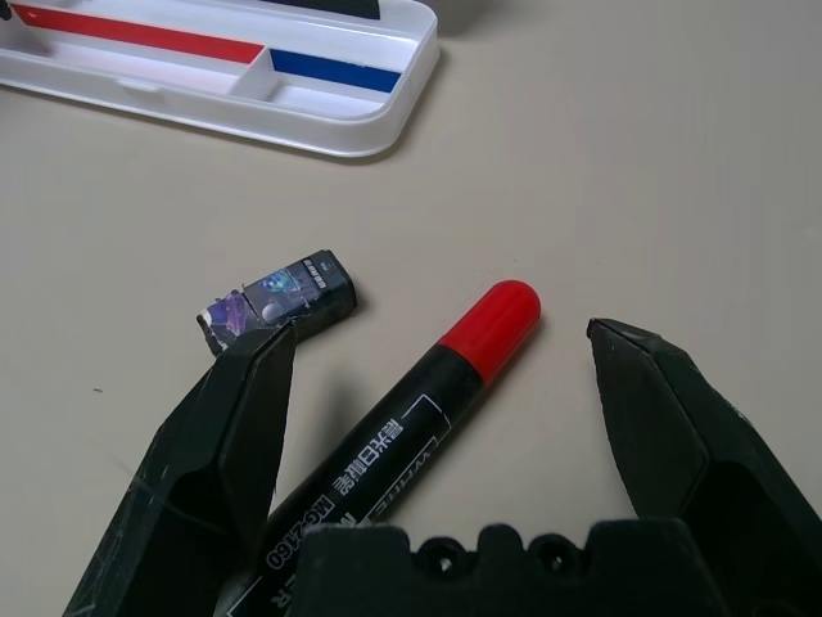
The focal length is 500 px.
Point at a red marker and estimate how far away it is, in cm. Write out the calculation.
Pixel: (411, 417)
Edge pixels: (355, 428), (412, 482)
Apparent size = √((412 - 355)² + (482 - 428)²) = 79 px
Physical size ≈ 1.8 cm
Distance from the camera = focal length × physical size / apparent size = 500 × 1.8 / 79 = 11.4 cm
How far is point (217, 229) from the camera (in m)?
0.166
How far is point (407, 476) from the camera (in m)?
0.113
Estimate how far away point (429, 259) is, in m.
0.159
